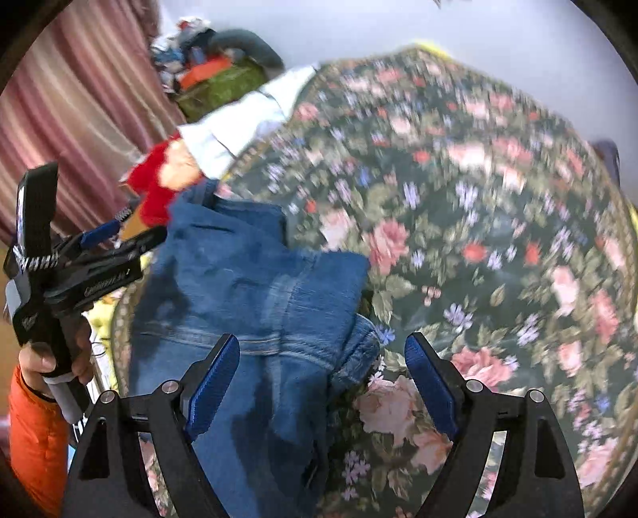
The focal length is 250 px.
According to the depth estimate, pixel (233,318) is 18 cm from the camera.
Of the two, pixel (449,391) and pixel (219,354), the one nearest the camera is pixel (449,391).
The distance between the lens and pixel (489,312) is 17 cm.
